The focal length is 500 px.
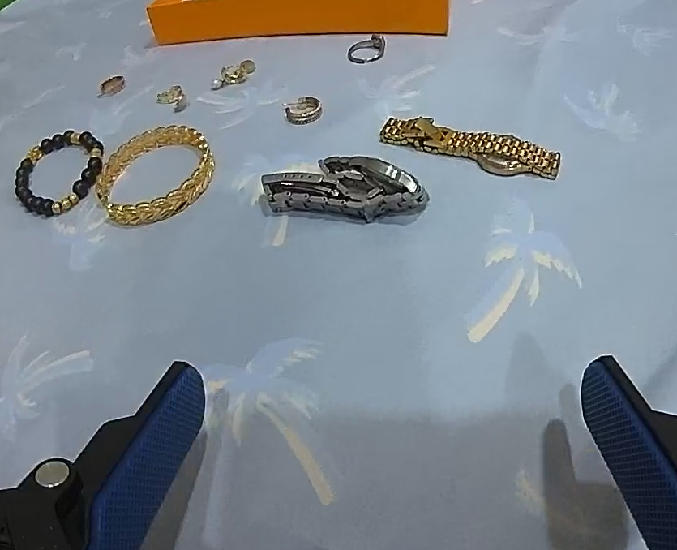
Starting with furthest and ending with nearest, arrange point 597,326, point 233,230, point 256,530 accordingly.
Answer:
point 233,230 → point 597,326 → point 256,530

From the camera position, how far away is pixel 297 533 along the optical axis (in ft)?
0.382

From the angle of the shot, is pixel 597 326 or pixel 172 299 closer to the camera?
pixel 597 326

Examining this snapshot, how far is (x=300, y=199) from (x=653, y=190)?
14.1 centimetres

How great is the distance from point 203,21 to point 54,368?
0.244 m

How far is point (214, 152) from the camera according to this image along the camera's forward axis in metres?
0.222

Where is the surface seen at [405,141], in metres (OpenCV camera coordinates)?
(0.028, -0.057, 0.207)

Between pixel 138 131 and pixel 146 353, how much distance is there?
14.1cm

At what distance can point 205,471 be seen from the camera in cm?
13.0

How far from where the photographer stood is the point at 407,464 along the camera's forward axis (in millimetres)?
124

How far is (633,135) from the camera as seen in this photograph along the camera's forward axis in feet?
0.635

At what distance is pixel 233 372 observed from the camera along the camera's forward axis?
14.9cm

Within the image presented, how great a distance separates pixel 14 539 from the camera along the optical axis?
2.24 inches

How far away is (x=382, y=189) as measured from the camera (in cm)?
17.8

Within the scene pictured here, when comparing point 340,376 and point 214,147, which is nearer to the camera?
point 340,376

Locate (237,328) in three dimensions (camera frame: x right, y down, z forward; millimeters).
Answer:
(-33, 17, 159)

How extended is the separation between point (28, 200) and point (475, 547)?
0.239m

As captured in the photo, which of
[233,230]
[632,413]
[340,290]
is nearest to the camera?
[632,413]

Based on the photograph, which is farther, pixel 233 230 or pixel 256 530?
pixel 233 230

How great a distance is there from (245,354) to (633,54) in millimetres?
268

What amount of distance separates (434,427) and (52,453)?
0.393ft

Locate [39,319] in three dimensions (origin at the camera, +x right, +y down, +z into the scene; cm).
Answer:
(-11.8, 1.9, 17.3)

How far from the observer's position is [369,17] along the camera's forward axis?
0.272m
